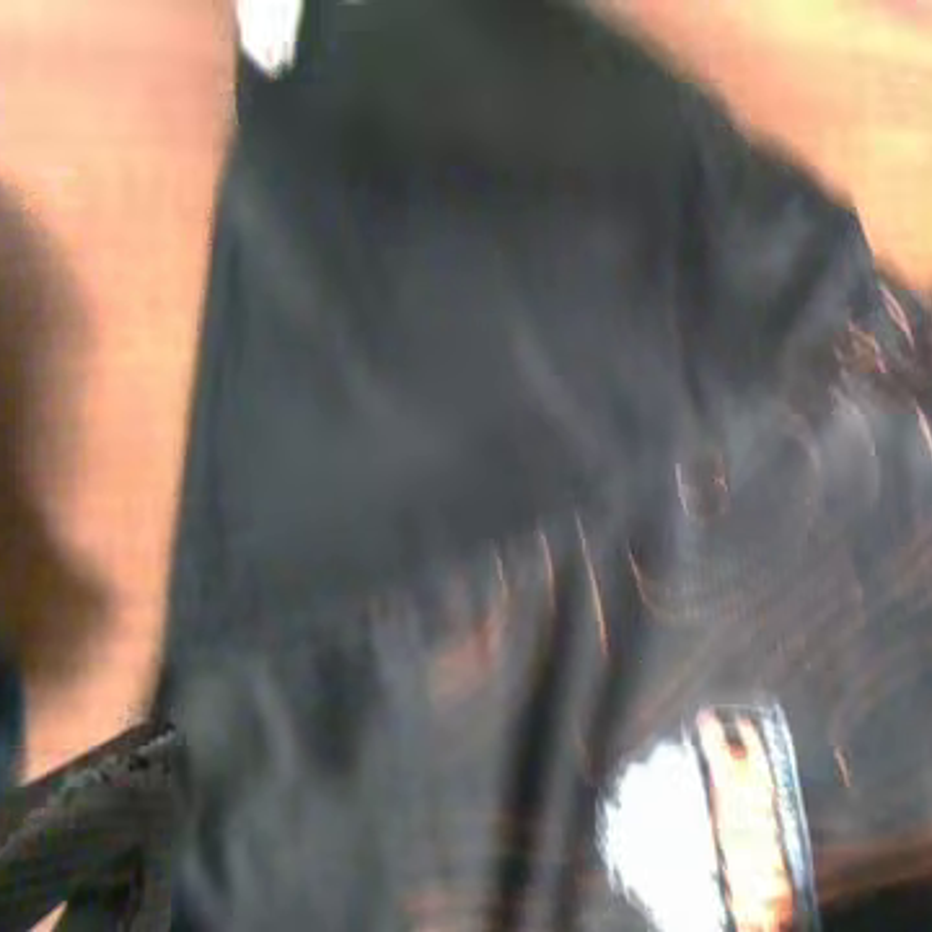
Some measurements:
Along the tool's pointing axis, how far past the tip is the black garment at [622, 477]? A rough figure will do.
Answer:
around 6 in
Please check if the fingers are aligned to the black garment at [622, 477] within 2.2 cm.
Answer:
no
